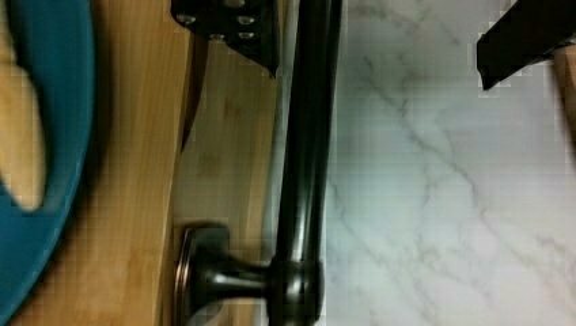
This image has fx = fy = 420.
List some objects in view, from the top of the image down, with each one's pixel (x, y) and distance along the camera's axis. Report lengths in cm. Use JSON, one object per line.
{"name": "blue plate", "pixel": [53, 38], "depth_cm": 17.7}
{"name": "wooden drawer cabinet", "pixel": [182, 128], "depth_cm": 17.5}

